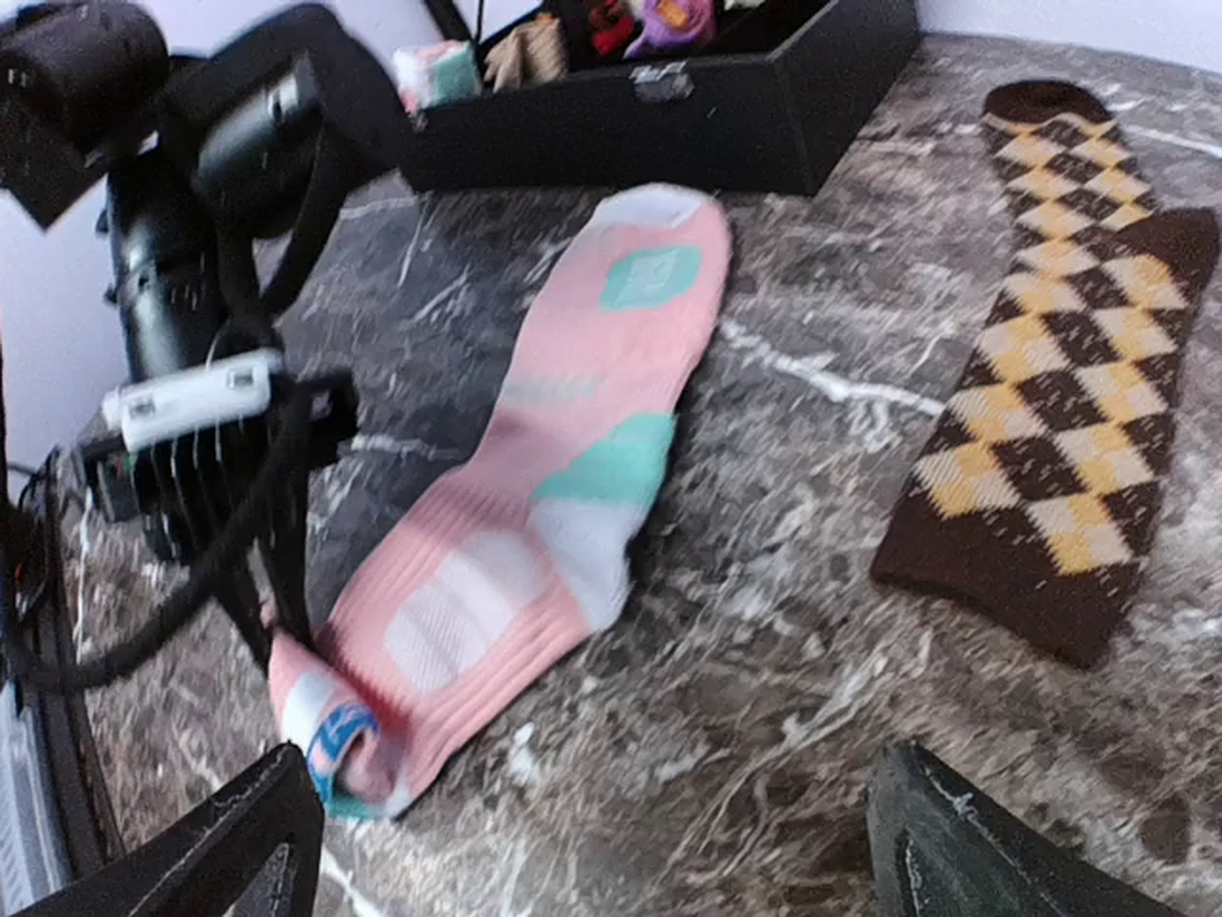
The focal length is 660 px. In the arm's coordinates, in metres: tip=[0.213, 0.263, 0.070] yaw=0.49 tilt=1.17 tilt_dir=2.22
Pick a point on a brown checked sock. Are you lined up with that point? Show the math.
Brown checked sock: at (1051, 421)
Spot straight below the gripper: (699, 835)
Error right in the image ≈ 0.126 m
Error up in the image ≈ 0.096 m
Image right, in the arm's axes = (cos(yaw), sin(yaw)) = (cos(0.49), sin(0.49)) = (0.882, 0.471)
Image up, in the arm's axes = (-sin(yaw), cos(yaw)) = (-0.471, 0.882)
Move = error right × image right + error up × image up = 0.126 × (0.882, 0.471) + 0.096 × (-0.471, 0.882) = (0.066, 0.144) m
Goal = tip + move = (0.213, 0.263) + (0.066, 0.144) = (0.279, 0.407) m
Length of the move = √(0.066² + 0.144²) = 0.158 m
Lined up (within 0.02 m)? 0.158 ≥ 0.02, so no
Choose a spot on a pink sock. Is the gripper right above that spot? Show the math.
Pink sock: at (573, 440)
Spot straight below the gripper: (699, 835)
Error right in the image ≈ -0.034 m
Error up in the image ≈ 0.137 m
Image right, in the arm's axes = (cos(yaw), sin(yaw)) = (cos(0.49), sin(0.49)) = (0.882, 0.471)
Image up, in the arm's axes = (-sin(yaw), cos(yaw)) = (-0.471, 0.882)
Move = error right × image right + error up × image up = -0.034 × (0.882, 0.471) + 0.137 × (-0.471, 0.882) = (-0.095, 0.105) m
Goal = tip + move = (0.213, 0.263) + (-0.095, 0.105) = (0.118, 0.368) m
Length of the move = √((-0.095)² + 0.105²) = 0.142 m
Lined up (within 0.02 m)? 0.142 ≥ 0.02, so no
